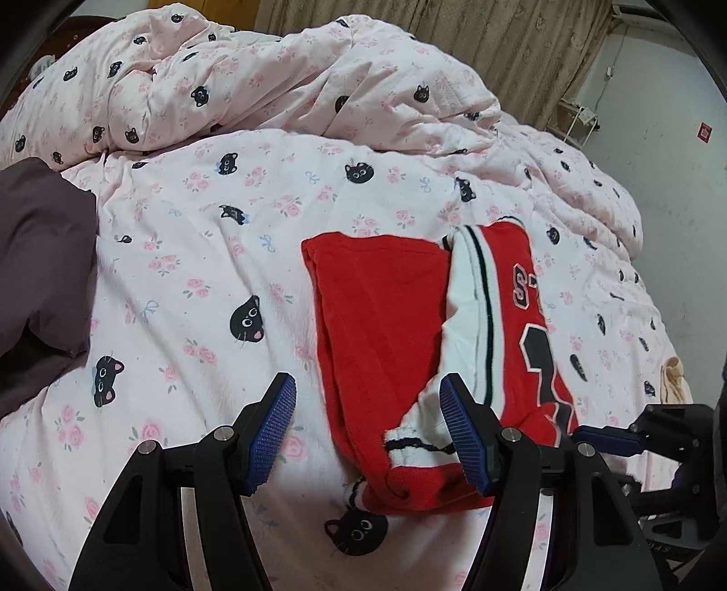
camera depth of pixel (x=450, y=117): 332 mm
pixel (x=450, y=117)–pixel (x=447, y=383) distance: 396 mm
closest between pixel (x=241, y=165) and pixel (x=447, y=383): Pixel (x=447, y=383)
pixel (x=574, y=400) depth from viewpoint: 177 mm
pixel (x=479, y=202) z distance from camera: 283 mm
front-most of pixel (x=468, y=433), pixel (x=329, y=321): Pixel (x=468, y=433)
